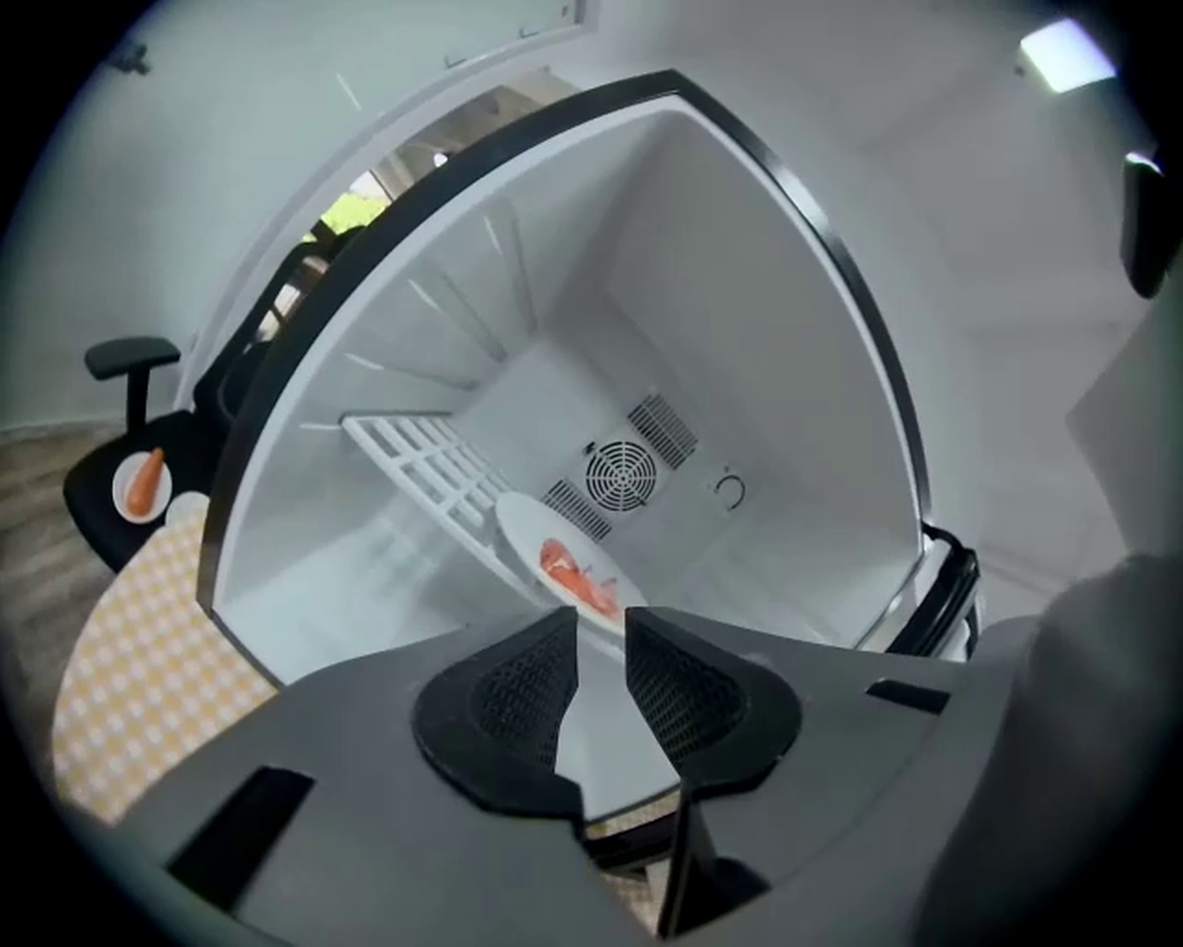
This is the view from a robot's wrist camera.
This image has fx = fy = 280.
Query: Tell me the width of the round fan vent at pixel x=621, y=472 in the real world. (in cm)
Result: The span of the round fan vent at pixel x=621, y=472 from edge to edge is 8.1cm.
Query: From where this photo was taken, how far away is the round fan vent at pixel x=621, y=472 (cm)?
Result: The distance between the lens and the round fan vent at pixel x=621, y=472 is 31.1cm.
